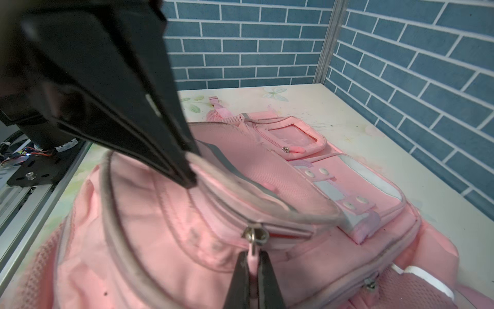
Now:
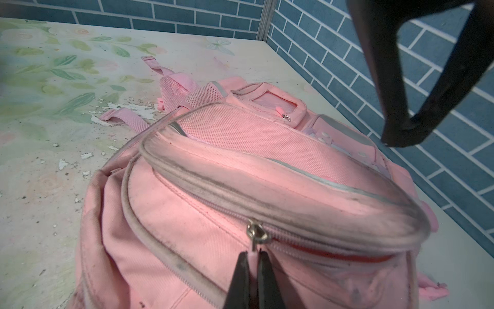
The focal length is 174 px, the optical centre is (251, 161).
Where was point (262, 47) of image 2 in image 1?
[318, 89]
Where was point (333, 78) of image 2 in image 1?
[406, 118]
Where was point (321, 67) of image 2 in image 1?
[388, 106]
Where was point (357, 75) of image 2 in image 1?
[441, 115]
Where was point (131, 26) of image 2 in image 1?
[206, 87]
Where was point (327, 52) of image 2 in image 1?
[396, 91]
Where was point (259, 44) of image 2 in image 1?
[316, 87]
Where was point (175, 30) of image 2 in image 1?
[239, 85]
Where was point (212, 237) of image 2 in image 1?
out of view
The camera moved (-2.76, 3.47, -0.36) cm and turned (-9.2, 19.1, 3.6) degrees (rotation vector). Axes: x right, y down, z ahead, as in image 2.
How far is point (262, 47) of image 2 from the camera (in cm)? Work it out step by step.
Match in image 1: (318, 89)
Lens distortion: small, but non-square pixels can throw off triangulation
Estimated depth ≈ 65.3 cm
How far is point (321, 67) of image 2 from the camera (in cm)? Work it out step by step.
Match in image 1: (388, 106)
Lens distortion: small, but non-square pixels can throw off triangulation
Estimated depth ≈ 55.7 cm
